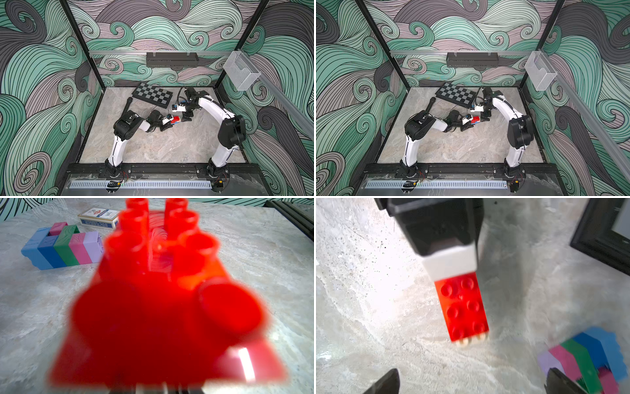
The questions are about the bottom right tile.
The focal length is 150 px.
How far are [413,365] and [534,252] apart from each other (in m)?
0.231

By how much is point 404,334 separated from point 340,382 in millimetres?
116

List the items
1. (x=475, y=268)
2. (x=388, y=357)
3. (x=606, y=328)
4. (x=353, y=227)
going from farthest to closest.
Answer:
(x=606, y=328)
(x=388, y=357)
(x=353, y=227)
(x=475, y=268)

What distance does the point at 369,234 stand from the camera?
0.193 meters

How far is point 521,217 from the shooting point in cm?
20.2

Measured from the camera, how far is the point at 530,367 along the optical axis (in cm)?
23.5

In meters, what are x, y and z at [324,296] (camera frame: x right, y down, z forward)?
(-0.202, 0.000, 0.200)

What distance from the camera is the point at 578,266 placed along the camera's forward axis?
8.64 inches

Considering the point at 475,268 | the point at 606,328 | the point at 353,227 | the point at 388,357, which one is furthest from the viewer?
the point at 606,328

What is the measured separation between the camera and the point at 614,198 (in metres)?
0.166

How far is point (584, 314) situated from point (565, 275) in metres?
0.065

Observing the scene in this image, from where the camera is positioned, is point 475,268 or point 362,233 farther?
point 362,233

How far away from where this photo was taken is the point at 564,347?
0.221 meters

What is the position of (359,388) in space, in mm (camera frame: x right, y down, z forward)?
(-167, 126, 221)

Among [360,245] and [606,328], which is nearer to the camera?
[360,245]

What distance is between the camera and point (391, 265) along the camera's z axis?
0.656 ft

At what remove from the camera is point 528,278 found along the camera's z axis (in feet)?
0.714

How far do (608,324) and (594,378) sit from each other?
8.5cm

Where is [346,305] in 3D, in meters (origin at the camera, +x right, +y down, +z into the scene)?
(-0.175, 0.012, 0.204)

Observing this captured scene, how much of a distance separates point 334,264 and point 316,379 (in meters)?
0.160

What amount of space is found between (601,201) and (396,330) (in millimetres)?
304

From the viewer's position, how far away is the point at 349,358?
8.43 inches
